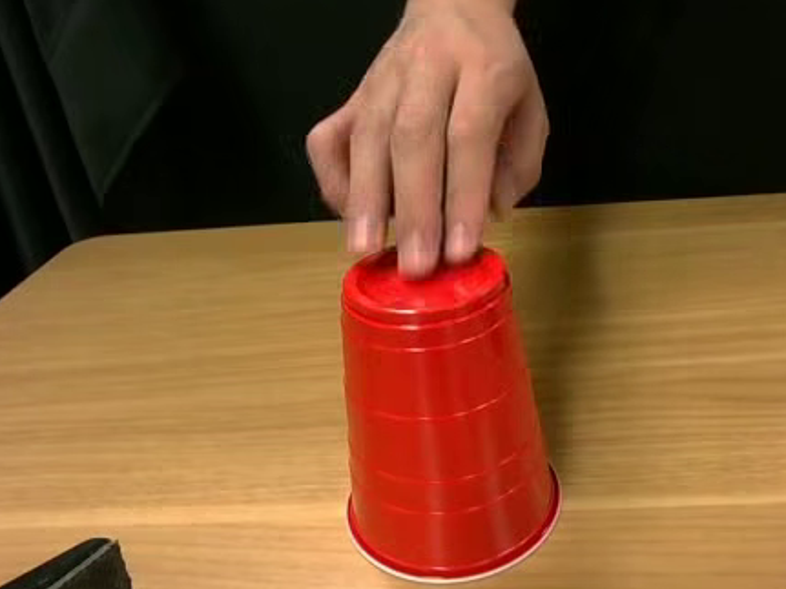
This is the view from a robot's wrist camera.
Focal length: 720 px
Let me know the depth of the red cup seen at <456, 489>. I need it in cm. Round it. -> 27 cm
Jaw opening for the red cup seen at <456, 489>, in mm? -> 72 mm
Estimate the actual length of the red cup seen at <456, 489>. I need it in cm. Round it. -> 12 cm
